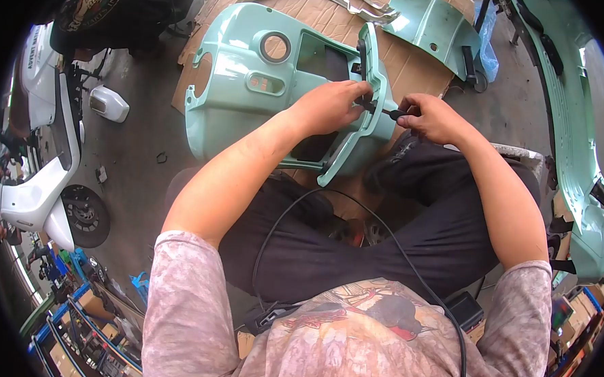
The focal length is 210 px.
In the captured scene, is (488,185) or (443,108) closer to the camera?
(488,185)

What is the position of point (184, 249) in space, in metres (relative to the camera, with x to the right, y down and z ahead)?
(-0.129, 0.066, 0.197)

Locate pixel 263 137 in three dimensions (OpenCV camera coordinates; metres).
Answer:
(-0.052, -0.068, 0.275)

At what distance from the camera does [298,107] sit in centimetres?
29.9

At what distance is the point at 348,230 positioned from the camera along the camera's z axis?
684mm

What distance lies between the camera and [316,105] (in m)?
0.29

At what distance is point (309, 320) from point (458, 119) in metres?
0.35

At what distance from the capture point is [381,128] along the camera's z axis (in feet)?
1.77

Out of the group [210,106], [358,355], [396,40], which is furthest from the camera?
[396,40]

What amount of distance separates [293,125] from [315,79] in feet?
0.77

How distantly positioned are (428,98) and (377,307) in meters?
0.33

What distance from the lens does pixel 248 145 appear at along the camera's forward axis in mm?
269

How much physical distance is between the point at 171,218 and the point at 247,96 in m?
0.25

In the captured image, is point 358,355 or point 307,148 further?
point 307,148

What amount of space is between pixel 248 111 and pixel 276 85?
83 millimetres

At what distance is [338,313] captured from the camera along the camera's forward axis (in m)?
0.24

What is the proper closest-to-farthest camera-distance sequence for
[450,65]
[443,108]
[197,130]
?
1. [443,108]
2. [197,130]
3. [450,65]

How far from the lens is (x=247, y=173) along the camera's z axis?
260 mm

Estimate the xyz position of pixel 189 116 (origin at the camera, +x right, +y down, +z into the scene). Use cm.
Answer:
(-22.5, -14.2, 35.9)

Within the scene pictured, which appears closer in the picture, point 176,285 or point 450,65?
point 176,285

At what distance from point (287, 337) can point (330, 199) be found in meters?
0.53

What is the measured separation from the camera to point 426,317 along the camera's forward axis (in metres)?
0.20

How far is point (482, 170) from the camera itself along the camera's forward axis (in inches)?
8.35
